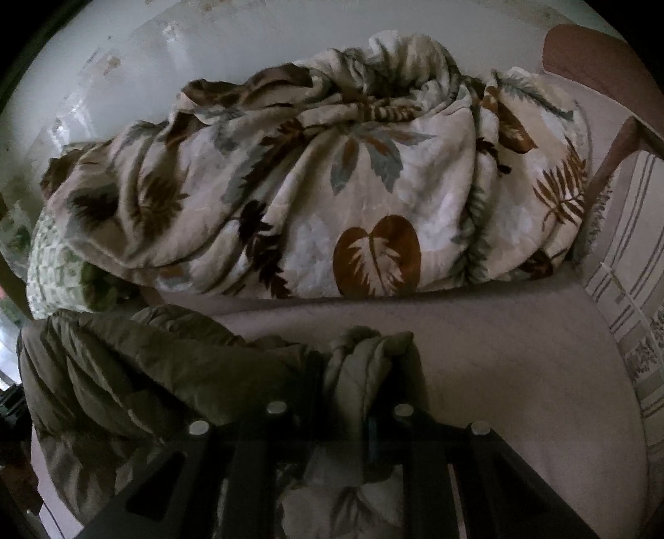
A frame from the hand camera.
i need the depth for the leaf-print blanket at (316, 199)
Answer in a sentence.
In this image, the depth of the leaf-print blanket at (316, 199) is roughly 28.6cm.
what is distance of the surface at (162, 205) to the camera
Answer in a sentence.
In camera coordinates, the surface at (162, 205) has a depth of 29.3cm.
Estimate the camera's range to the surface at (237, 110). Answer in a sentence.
The camera's distance to the surface at (237, 110) comes out to 27.8cm.
